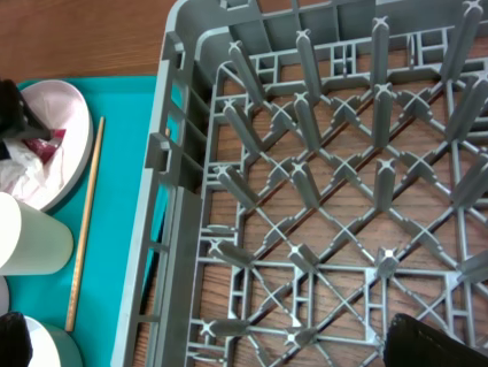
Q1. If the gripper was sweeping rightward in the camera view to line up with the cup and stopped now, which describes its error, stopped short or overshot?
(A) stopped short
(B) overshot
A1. (B)

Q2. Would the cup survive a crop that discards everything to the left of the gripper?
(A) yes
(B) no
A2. (B)

